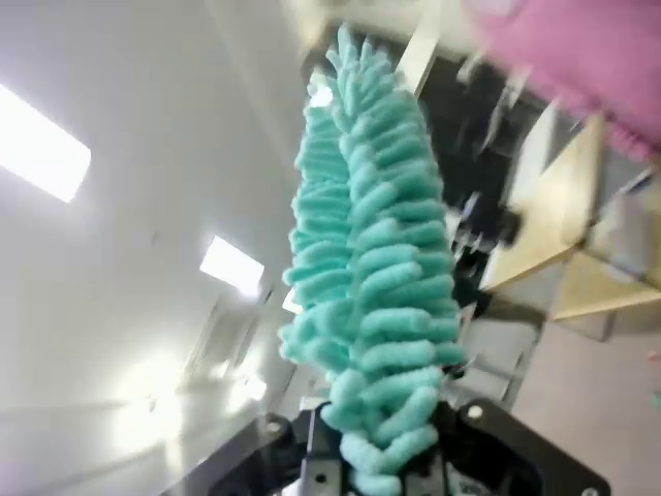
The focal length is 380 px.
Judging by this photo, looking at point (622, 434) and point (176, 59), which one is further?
point (176, 59)

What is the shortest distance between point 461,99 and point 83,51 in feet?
18.825

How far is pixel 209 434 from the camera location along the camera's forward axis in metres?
2.978

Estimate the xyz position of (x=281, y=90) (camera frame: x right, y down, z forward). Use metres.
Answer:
(-0.319, -1.252, 2.591)

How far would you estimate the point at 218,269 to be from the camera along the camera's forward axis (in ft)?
8.719

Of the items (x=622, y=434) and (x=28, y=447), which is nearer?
(x=622, y=434)

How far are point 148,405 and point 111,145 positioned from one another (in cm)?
159.8

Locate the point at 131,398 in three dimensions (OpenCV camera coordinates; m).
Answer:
(-1.158, 0.834, 1.956)

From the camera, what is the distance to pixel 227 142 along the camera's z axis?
2.281 metres

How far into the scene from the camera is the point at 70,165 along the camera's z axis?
4.271ft

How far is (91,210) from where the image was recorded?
1.494m

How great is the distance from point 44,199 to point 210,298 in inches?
60.10

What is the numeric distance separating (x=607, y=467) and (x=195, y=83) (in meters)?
2.254

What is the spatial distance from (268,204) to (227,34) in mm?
1461

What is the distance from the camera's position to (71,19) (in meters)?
1.005

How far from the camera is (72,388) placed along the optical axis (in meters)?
1.509

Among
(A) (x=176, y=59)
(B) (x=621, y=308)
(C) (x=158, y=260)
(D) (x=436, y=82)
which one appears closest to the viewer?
(B) (x=621, y=308)

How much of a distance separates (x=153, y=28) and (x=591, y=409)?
2100mm

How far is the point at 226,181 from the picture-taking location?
7.953 feet

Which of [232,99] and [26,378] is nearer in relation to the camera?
[26,378]

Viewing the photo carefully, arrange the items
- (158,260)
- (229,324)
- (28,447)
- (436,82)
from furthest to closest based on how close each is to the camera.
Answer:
1. (436,82)
2. (229,324)
3. (158,260)
4. (28,447)

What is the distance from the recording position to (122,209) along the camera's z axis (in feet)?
5.503

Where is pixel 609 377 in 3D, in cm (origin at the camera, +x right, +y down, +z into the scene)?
(59.0, 24.4, 59.2)
